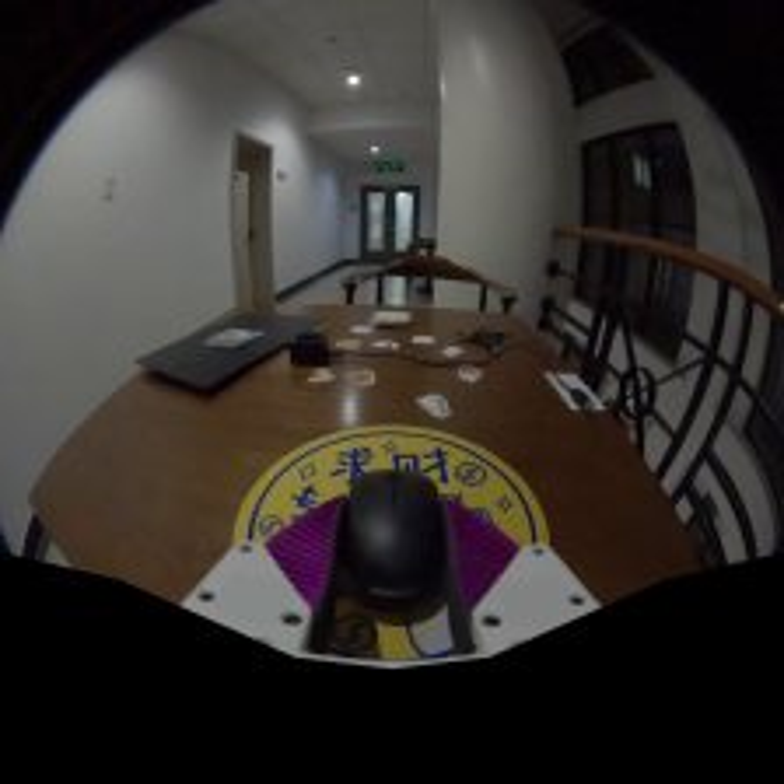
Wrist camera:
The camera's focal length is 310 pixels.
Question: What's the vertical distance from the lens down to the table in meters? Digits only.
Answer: 0.171

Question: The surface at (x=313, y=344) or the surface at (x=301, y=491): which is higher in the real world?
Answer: surface at (x=313, y=344)

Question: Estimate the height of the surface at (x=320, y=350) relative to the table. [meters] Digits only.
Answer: 0.019

